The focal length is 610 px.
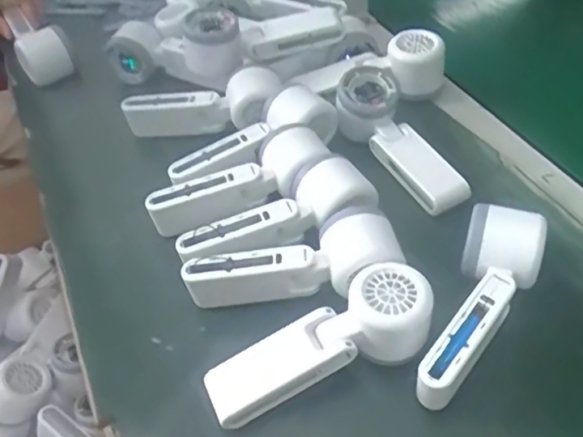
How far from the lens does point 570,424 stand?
0.400 metres

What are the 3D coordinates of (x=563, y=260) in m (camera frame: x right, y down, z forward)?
(0.210, 0.033, 0.469)

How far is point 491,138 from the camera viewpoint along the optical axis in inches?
22.74

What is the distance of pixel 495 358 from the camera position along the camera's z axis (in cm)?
43.1

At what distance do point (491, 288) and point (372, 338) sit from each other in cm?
9.0

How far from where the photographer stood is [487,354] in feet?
1.422

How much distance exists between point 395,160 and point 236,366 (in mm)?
251

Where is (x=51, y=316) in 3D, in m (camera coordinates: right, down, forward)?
(-0.275, 0.113, 0.697)

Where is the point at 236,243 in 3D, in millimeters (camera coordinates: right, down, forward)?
(-44, 20, 480)

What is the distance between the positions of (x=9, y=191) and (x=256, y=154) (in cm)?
31.9

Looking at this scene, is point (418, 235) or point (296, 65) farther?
point (296, 65)

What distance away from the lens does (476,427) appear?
405 millimetres

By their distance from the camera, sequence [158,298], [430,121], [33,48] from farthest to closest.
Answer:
[33,48] > [430,121] > [158,298]

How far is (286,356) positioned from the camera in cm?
40.8

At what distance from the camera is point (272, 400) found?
1.341 ft

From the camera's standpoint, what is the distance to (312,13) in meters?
0.644

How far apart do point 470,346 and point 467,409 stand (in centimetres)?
4.8

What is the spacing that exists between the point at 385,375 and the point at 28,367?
0.401m

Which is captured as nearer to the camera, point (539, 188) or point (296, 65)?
point (539, 188)

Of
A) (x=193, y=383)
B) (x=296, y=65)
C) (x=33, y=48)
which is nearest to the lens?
(x=193, y=383)

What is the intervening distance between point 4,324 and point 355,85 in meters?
0.480

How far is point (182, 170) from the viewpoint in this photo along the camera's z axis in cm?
55.1

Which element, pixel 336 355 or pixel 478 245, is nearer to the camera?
pixel 336 355
